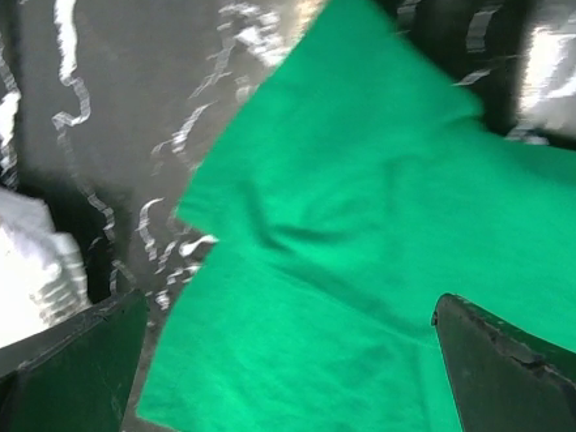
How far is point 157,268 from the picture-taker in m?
0.282

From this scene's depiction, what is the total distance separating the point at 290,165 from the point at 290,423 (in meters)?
0.183

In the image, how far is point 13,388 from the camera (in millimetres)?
81

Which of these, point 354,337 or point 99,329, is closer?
point 99,329

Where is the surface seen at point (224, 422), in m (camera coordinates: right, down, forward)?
(-0.043, 0.138, 0.336)

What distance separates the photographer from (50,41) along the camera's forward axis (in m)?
0.227

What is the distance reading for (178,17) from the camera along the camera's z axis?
8.10 inches

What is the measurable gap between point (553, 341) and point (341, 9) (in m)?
0.170

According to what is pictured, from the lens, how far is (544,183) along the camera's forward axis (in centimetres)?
19.1

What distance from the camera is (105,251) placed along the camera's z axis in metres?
0.285

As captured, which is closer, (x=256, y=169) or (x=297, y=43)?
(x=297, y=43)

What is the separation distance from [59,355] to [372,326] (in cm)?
18.4

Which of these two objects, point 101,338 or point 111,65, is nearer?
point 101,338

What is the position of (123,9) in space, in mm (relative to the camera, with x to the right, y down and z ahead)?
(-67, -84, 211)

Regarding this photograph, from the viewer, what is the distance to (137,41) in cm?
21.6

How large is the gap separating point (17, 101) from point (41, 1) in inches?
2.08

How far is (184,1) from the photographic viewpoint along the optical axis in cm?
20.2

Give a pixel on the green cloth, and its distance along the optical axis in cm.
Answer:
(401, 243), 22.1 cm
